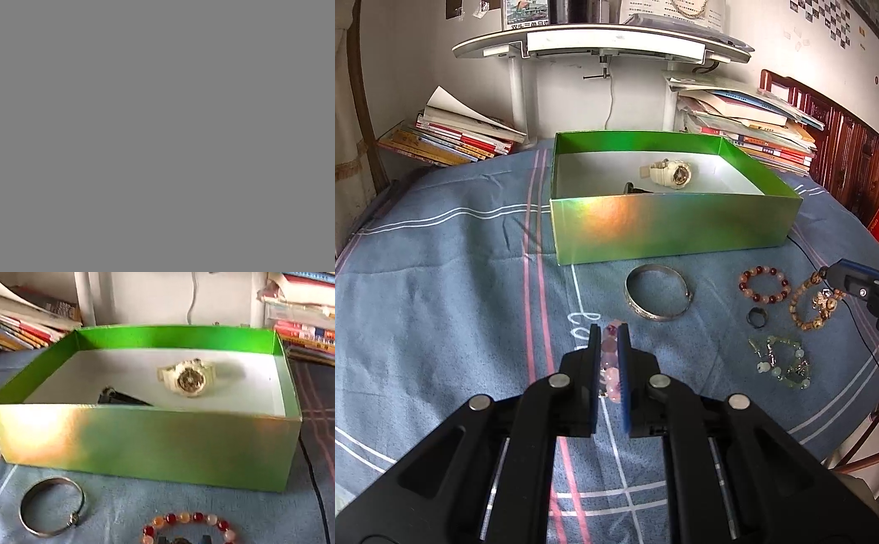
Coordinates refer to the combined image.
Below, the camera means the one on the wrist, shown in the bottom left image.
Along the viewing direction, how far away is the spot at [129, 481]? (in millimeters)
254 mm
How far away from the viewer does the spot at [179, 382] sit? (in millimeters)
353 mm
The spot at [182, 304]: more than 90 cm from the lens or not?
no
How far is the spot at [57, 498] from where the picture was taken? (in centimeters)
24.3 cm
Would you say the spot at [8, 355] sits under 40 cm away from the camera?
no
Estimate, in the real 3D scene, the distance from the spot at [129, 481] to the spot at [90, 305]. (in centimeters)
47.2 cm
